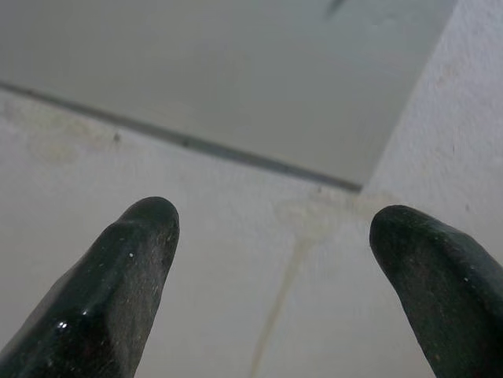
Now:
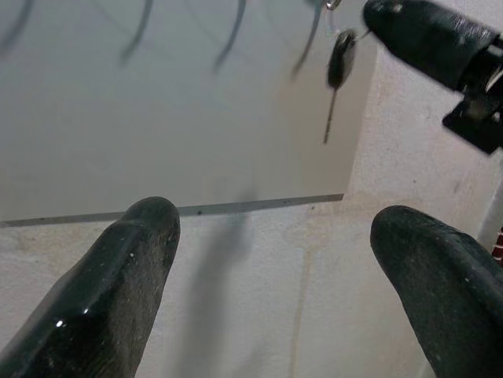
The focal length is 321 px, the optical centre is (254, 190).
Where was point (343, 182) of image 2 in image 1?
[366, 171]
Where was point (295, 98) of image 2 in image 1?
[324, 39]
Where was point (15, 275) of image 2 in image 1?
out of view
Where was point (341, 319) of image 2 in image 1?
[325, 345]
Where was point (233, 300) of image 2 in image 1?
[201, 263]
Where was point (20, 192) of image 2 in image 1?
[12, 55]
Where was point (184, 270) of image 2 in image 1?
hidden
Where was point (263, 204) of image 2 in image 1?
[259, 162]
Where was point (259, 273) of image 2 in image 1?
[238, 244]
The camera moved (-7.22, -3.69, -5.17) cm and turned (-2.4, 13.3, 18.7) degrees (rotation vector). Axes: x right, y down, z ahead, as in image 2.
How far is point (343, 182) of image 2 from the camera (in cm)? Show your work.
Match in image 1: (366, 171)
Lens distortion: small
With the camera's turn undone = (366, 171) rotated by (2.4, -13.3, -18.7) degrees = (276, 137)
Parallax in x = 276 - 343 = -67 px
Pixels from centre = 276 - 254 = 22 px
Depth = (focal length * move right - pixels from centre * move ahead) / parallax = (321 * (-7.22) - 22 * (-5.17)) / (-67) = (-2317.62 - (-113.74)) / (-67) = -2203.88 / (-67) = 32.9 cm
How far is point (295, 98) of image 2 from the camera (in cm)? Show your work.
Match in image 1: (324, 39)
Lens distortion: small
With the camera's turn undone = (324, 39) rotated by (2.4, -13.3, -18.7) degrees = (196, 21)
Parallax in x = 196 - 295 = -99 px
Pixels from centre = 196 - 254 = -58 px
Depth = (focal length * move right - pixels from centre * move ahead) / parallax = (321 * (-7.22) - (-58) * (-5.17)) / (-99) = (-2317.62 - 299.86) / (-99) = -2617.48 / (-99) = 26.4 cm
